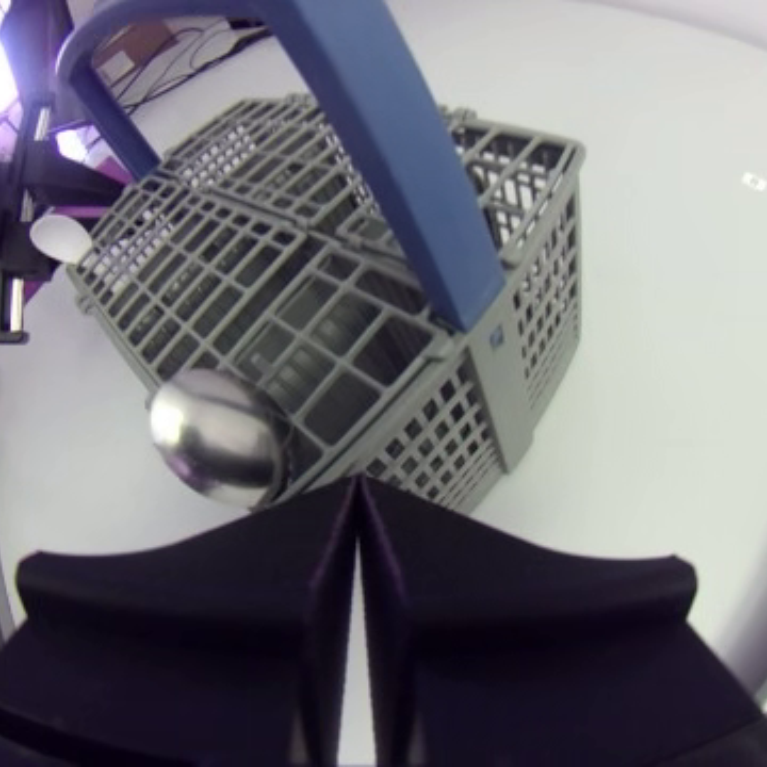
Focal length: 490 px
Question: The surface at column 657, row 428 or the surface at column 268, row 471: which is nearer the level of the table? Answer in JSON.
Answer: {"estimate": "surface at column 657, row 428"}

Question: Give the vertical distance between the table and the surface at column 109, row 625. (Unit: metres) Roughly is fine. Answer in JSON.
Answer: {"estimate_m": 0.18}

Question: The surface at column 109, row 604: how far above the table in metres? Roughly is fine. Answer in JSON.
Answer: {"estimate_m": 0.18}

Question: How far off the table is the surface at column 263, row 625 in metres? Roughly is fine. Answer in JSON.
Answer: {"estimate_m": 0.18}

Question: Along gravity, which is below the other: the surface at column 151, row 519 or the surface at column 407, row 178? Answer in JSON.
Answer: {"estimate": "surface at column 151, row 519"}

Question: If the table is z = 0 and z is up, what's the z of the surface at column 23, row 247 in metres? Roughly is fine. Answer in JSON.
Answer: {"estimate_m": 0.14}

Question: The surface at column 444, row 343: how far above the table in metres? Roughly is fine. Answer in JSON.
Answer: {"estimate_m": 0.12}

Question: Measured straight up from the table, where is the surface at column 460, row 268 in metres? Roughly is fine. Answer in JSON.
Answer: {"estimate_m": 0.13}

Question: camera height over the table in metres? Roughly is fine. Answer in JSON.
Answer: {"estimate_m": 0.22}

